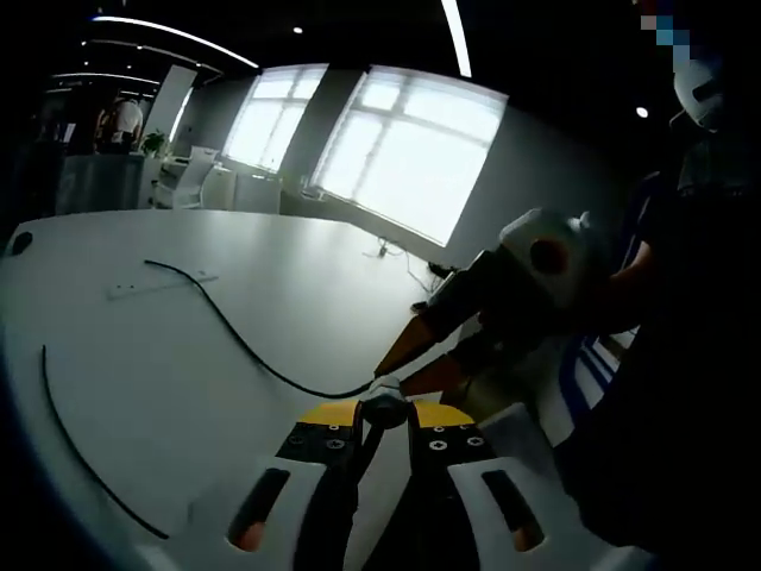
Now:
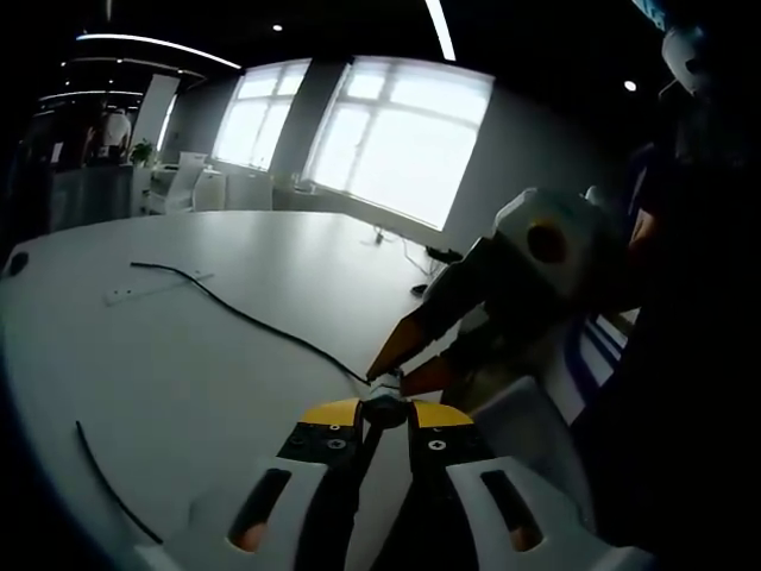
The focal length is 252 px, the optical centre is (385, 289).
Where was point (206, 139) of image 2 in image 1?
[218, 136]
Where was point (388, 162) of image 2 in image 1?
[397, 174]
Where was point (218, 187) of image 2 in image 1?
[226, 185]
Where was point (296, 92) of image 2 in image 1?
[311, 96]
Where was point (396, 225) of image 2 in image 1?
[401, 238]
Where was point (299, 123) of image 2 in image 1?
[311, 127]
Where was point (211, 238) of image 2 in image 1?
[215, 238]
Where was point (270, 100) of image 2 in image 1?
[285, 102]
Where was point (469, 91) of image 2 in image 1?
[482, 108]
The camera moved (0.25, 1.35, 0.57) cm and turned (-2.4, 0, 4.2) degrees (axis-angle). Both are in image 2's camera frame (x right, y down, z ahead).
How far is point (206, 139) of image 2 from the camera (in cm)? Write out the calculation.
Match in image 1: (218, 136)
Lens distortion: too large to triangulate
Depth by eye: about 336.5 cm
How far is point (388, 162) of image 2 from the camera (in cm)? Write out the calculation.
Match in image 1: (397, 174)
Lens distortion: too large to triangulate
Depth by eye: about 246.1 cm
